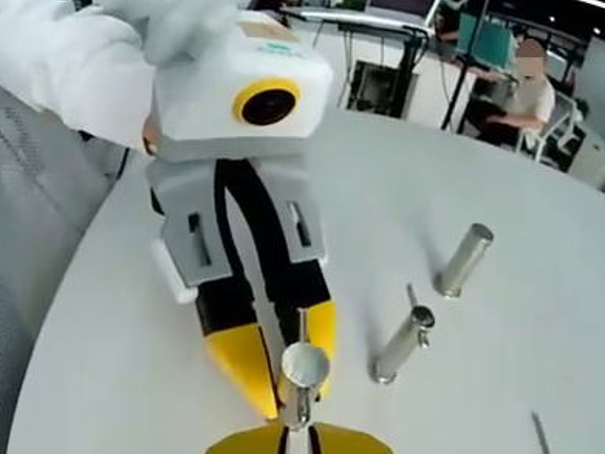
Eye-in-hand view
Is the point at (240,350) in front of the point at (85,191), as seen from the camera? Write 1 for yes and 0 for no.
1
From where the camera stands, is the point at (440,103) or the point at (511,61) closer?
point at (511,61)
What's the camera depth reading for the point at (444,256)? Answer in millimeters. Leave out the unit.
282
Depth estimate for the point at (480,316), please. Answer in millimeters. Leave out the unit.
233
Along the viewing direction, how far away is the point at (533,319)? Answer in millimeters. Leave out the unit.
239
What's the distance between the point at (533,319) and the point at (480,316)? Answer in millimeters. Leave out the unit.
68
